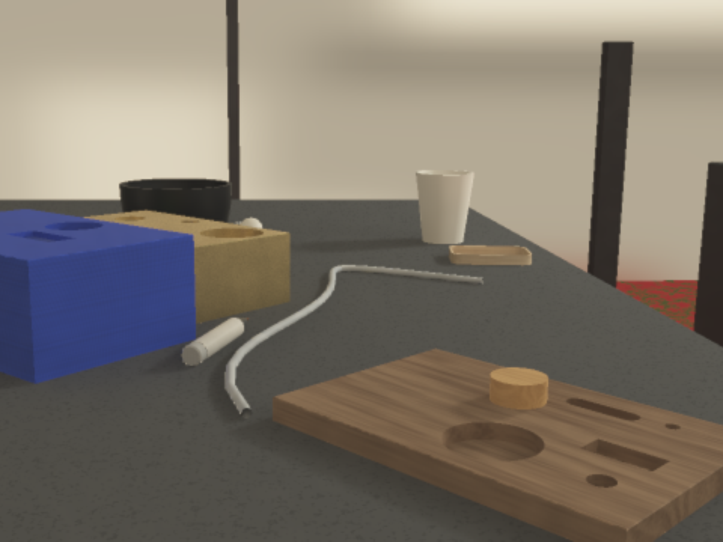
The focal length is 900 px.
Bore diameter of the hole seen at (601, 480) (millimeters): 13
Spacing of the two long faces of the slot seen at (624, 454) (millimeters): 16
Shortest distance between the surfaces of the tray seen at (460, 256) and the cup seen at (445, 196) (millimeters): 64
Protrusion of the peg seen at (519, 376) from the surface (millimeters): 13
